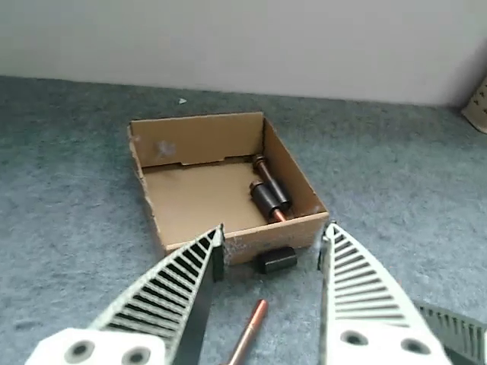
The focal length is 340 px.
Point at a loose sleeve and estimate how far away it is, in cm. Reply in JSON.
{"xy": [275, 260], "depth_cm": 30.9}
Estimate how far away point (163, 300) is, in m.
0.09
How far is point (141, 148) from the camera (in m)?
0.35
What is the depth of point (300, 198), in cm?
35.3
